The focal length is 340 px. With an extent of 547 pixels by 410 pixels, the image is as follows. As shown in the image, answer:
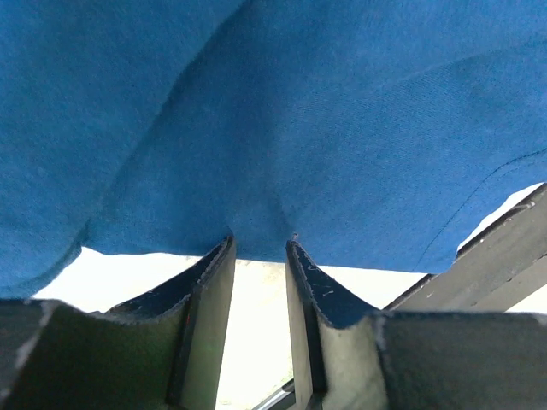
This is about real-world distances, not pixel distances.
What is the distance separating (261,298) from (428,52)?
14.1cm

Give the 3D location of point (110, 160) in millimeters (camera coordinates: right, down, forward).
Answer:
(-51, -15, 105)

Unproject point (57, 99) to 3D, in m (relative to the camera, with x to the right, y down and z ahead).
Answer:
(-0.056, -0.028, 0.087)

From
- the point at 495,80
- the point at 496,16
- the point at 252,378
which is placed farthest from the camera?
the point at 252,378

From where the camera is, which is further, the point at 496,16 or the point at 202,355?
the point at 496,16

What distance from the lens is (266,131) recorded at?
0.391 feet

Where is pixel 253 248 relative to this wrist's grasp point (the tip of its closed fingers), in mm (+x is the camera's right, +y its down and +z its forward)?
(-3, 2, 6)

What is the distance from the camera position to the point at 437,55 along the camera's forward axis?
0.373 feet

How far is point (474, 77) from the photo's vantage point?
127 mm

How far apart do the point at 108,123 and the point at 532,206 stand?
0.23 m

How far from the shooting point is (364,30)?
10.1 centimetres

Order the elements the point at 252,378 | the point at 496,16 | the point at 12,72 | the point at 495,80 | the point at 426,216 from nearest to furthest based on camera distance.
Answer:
the point at 12,72, the point at 496,16, the point at 495,80, the point at 426,216, the point at 252,378

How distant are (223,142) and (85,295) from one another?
0.314 feet

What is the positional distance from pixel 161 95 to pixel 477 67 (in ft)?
0.38

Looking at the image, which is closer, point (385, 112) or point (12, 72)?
point (12, 72)

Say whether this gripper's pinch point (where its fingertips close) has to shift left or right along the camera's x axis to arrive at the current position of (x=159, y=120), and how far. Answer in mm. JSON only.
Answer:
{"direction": "left", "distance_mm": 30}

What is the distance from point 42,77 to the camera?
82 mm

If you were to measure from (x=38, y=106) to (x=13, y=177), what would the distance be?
0.02 meters

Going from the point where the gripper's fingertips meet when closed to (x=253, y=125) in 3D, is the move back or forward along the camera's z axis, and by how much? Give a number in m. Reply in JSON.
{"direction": "back", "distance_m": 0.033}

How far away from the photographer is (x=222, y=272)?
0.11 metres

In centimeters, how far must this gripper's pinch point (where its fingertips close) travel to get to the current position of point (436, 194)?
9.1

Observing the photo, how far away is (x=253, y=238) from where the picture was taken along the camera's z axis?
15.1 centimetres

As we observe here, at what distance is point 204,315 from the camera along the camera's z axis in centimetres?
8.4

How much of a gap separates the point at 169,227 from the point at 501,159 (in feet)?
0.51

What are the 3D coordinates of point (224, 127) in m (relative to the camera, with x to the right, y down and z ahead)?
(-0.016, -0.027, 0.115)

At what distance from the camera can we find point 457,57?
0.386 ft
